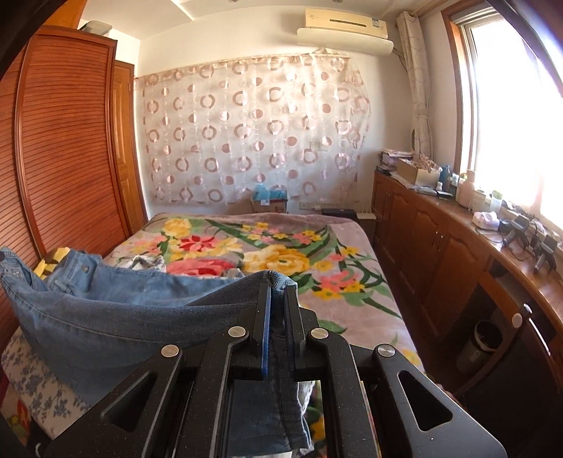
measured depth of point (x=267, y=304) ... 0.10 m.
deeper object, point (x=427, y=138) vs point (x=275, y=162) ... Point (x=275, y=162).
point (x=345, y=166) depth from viewpoint ... 1.91 m.
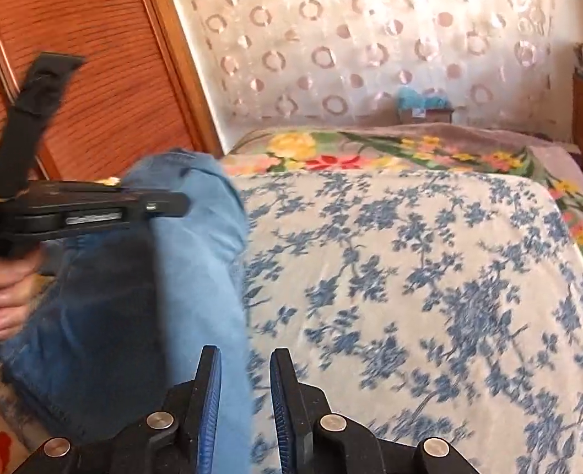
measured depth of point (x=427, y=21) ... 1.56 m.
deeper object, point (x=6, y=33) vs point (x=306, y=369) ... Point (x=6, y=33).
point (x=2, y=208) depth from viewpoint ... 0.13 m.
